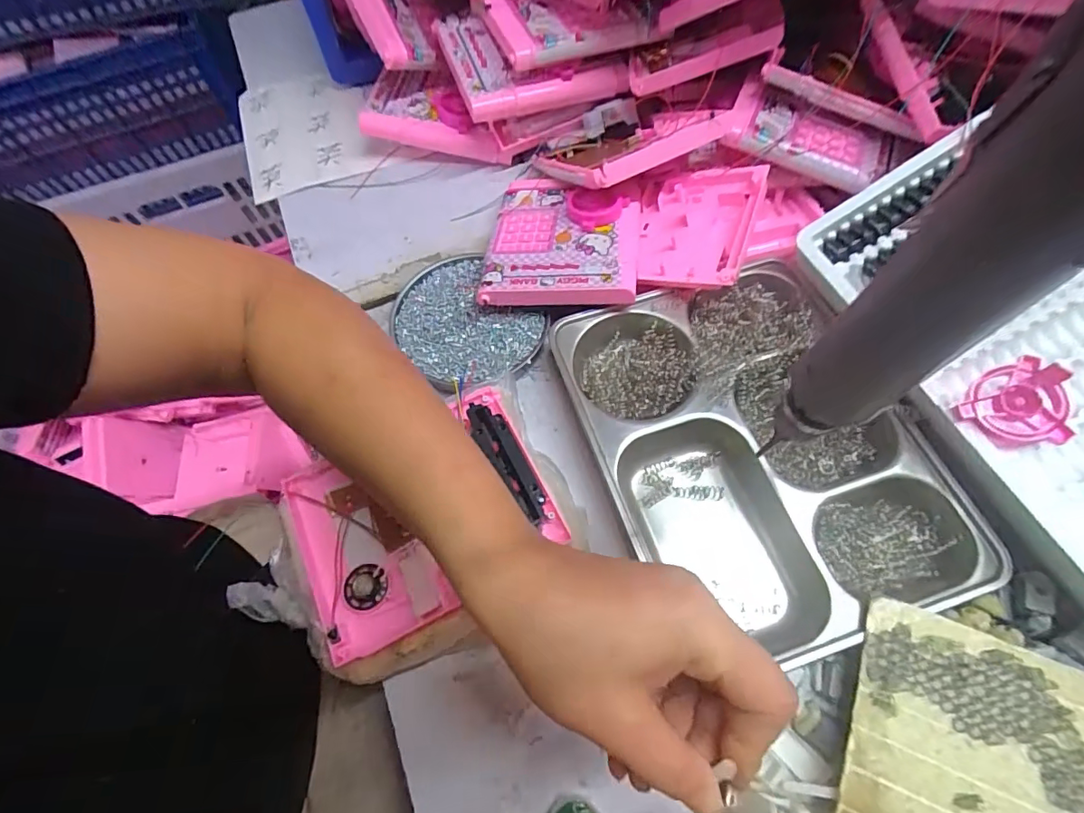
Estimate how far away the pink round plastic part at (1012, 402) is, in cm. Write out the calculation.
Edges: (951, 409), (1072, 409)
True size ≈ 7.4 cm
Size in the image = 1072 - 951 = 121 px
Focal length ≈ 510 px
Depth = focal length × true size / size in the image = 510 × 7.4 / 121 = 31.2 cm
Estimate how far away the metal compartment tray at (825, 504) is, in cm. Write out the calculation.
Edges: (588, 310), (843, 651)
True size ≈ 31.9 cm
Size in the image = √((843 - 588)² + (651 - 310)²) = 426 px
Depth = focal length × true size / size in the image = 510 × 31.9 / 426 = 38.2 cm
